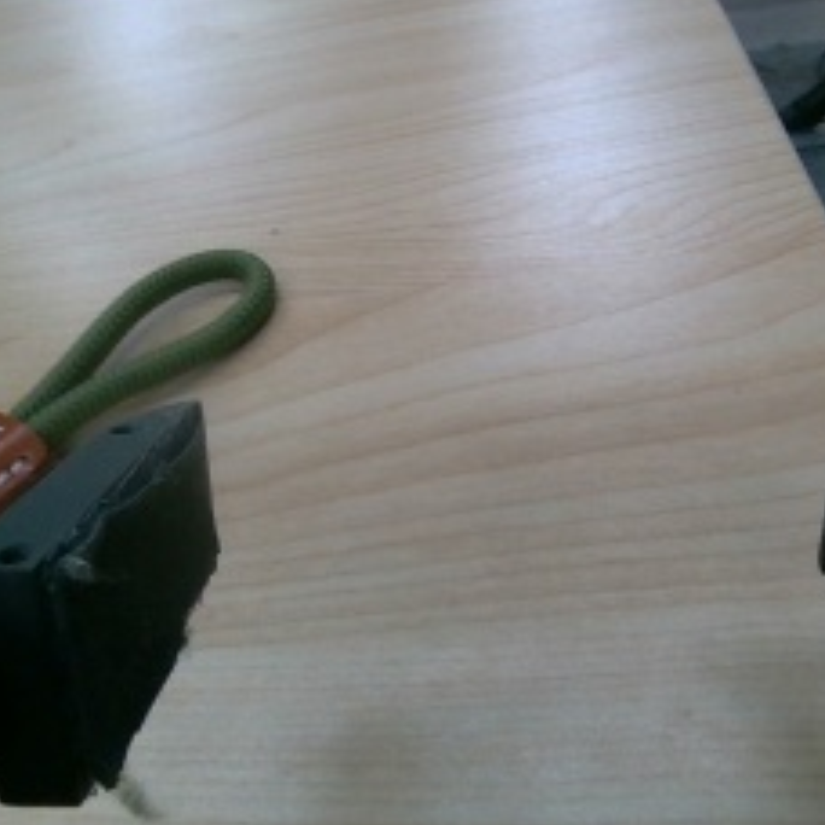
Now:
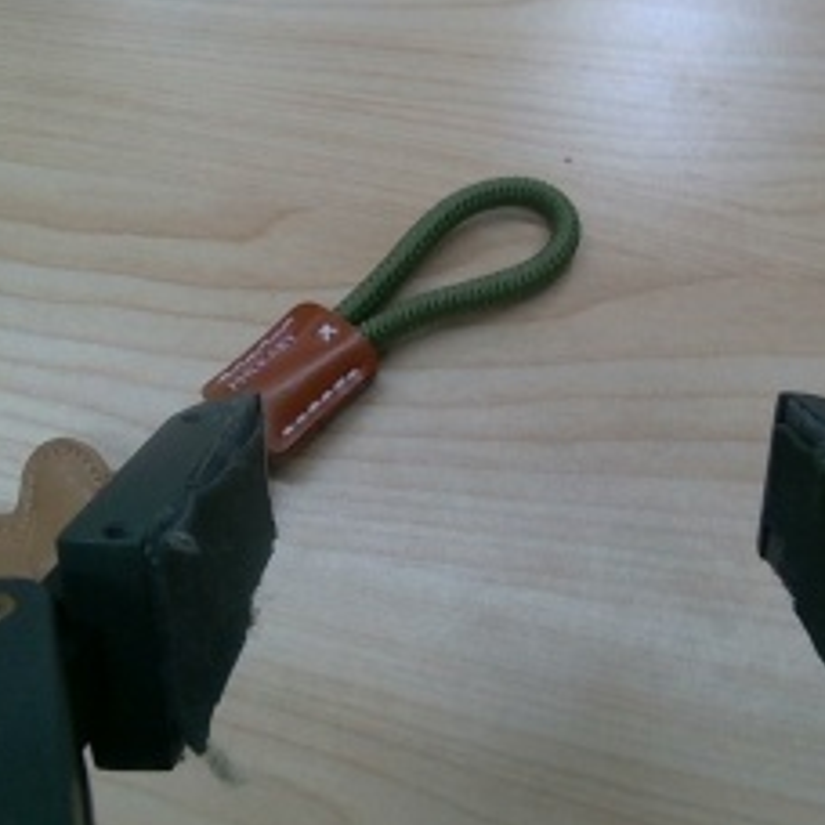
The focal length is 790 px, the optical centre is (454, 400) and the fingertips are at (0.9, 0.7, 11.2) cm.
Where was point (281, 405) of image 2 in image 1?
out of view
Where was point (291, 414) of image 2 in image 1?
out of view
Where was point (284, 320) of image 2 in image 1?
out of view
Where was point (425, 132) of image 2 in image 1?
[136, 243]
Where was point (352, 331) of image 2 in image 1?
[18, 425]
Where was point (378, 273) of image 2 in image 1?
[57, 369]
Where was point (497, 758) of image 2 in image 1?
out of view
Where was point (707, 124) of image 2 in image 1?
[411, 169]
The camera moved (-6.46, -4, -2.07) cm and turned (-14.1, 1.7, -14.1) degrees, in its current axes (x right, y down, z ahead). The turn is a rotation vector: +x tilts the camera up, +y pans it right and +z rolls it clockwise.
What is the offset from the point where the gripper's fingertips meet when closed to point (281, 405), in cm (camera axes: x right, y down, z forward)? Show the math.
Match in image 1: out of view, so can't triangulate
Estimated depth: about 16.2 cm
Right of the camera = (x - centre x) * depth / focal length = (281 - 454) * 16.2 / 790 = -3.5 cm
Down from the camera = (y - centre y) * depth / focal length = (405 - 400) * 16.2 / 790 = 0.1 cm
Offset = (right, down, depth) - fingertips = (-3.5, 0.1, 16.2) - (0.9, 0.7, 11.2) = (-4.4, -0.6, 5.0) cm
If I closed now, would that point be between the fingertips? no
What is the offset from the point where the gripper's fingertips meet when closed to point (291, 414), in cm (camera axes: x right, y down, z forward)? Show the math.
Match in image 1: out of view, so can't triangulate
Estimated depth: about 16.2 cm
Right of the camera = (x - centre x) * depth / focal length = (291 - 454) * 16.2 / 790 = -3.3 cm
Down from the camera = (y - centre y) * depth / focal length = (414 - 400) * 16.2 / 790 = 0.3 cm
Offset = (right, down, depth) - fingertips = (-3.3, 0.3, 16.2) - (0.9, 0.7, 11.2) = (-4.2, -0.4, 5.0) cm
If I closed now, would that point be between the fingertips? no
